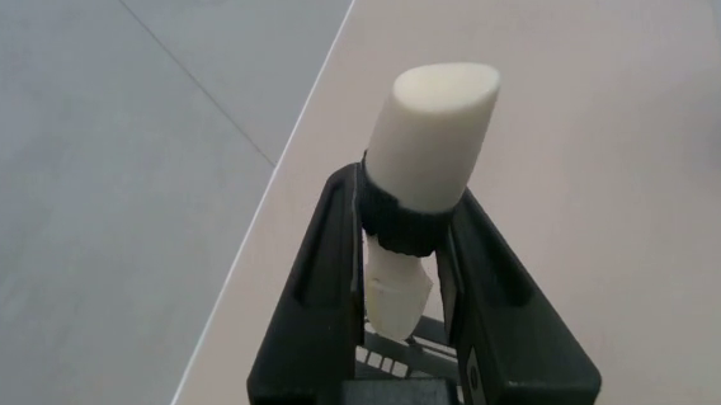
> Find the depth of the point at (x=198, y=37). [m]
The camera is 0.548 m from the point at (x=198, y=37).
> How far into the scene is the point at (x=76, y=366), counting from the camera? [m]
It's 0.422 m away.
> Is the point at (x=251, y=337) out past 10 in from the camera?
yes
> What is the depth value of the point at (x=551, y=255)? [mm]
It's 440 mm away.
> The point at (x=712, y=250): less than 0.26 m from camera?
no
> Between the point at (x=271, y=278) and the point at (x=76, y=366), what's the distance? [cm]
Roughly 23.6 cm.
